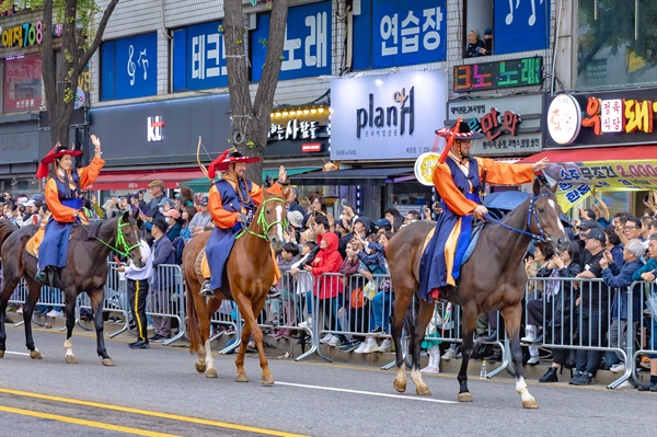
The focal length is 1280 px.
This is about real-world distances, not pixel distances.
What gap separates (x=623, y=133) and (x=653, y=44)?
170 centimetres

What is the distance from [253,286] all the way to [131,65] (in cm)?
2364

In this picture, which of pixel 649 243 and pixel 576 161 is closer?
pixel 649 243

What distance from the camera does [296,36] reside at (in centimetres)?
3111

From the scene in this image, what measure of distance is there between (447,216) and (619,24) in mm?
11799

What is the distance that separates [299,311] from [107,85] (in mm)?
21785

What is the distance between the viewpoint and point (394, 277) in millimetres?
14148

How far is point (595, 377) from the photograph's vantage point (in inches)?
589

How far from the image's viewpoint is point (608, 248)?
15023 millimetres

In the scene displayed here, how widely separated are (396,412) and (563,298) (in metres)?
4.03

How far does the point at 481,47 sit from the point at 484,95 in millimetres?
1324

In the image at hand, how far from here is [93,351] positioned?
60.3 feet

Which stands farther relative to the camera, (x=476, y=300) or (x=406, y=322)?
(x=406, y=322)

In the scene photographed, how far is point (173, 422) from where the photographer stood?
430 inches

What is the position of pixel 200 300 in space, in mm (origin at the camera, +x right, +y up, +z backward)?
(-1568, -1009, -15719)

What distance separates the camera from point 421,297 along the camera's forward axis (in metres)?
13.6

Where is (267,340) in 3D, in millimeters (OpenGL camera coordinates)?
(-883, -1767, -18594)

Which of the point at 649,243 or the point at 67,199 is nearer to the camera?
the point at 649,243

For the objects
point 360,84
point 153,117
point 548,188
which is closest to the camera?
point 548,188

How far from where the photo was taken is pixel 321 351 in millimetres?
17891

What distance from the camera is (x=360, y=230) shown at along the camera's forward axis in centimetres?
1775

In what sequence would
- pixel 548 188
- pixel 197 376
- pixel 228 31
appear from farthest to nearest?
pixel 228 31 > pixel 197 376 > pixel 548 188

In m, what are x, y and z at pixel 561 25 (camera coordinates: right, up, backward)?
(4.45, 3.69, -24.47)
